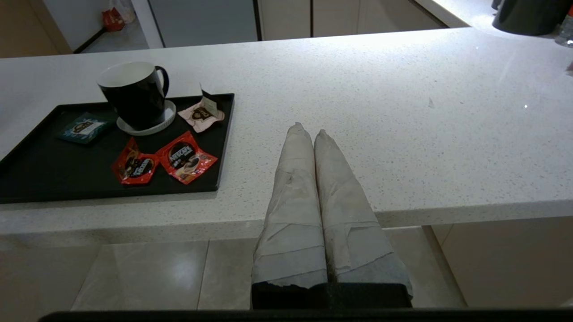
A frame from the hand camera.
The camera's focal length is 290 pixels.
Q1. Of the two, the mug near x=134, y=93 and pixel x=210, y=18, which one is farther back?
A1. pixel x=210, y=18

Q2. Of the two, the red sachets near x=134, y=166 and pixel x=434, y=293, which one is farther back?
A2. pixel x=434, y=293

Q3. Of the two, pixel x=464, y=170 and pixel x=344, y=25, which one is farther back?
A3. pixel x=344, y=25

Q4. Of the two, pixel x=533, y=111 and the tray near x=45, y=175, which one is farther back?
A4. pixel x=533, y=111

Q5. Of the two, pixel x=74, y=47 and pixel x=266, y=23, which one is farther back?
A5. pixel x=74, y=47

